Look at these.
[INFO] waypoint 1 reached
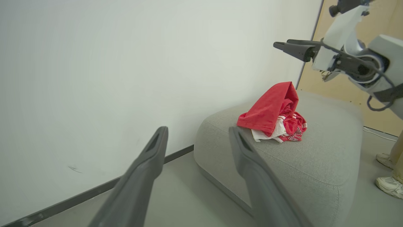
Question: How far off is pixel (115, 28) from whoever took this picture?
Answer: around 0.535 m

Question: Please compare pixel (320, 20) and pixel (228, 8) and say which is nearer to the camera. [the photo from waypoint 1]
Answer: pixel (228, 8)

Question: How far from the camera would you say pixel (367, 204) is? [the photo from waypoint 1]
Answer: around 0.732 m

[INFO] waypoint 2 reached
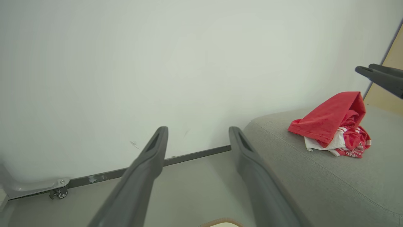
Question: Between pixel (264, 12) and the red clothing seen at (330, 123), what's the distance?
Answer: around 0.594 m

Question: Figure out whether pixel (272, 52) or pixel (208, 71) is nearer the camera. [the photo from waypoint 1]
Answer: pixel (208, 71)

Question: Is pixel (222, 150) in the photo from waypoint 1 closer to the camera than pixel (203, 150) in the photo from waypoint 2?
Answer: yes

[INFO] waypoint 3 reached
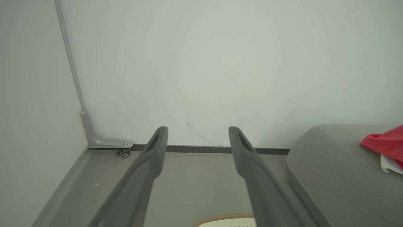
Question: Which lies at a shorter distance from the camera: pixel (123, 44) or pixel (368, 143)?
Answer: pixel (368, 143)

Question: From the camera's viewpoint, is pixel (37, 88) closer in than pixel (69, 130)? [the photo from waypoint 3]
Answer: yes

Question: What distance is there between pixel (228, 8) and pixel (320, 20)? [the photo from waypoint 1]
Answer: around 1.320 m

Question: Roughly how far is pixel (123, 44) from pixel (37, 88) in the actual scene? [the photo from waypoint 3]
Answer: around 0.334 m

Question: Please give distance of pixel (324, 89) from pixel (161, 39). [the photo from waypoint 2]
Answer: around 1.270 m

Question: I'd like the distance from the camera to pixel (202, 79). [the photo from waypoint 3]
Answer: around 0.711 m

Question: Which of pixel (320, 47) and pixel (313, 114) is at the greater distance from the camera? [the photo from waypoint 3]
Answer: pixel (313, 114)

